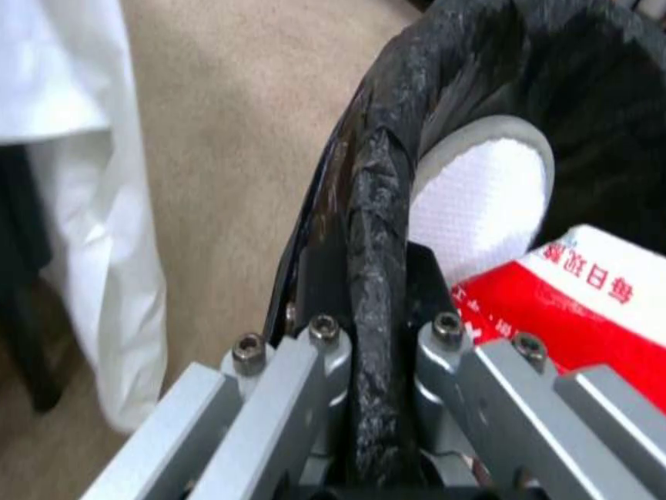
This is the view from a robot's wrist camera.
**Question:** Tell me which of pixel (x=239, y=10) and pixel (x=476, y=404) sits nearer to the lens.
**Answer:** pixel (x=476, y=404)

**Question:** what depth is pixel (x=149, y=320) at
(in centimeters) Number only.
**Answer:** 39.6

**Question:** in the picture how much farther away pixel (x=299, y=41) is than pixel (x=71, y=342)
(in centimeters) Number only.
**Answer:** 56.2

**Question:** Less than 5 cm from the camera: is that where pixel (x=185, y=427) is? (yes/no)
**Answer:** No.

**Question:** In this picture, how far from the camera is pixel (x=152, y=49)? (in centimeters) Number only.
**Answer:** 81.2

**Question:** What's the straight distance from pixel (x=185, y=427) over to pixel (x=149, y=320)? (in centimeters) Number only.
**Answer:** 36.8

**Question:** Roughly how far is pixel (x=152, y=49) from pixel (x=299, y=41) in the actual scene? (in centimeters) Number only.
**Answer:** 38.8

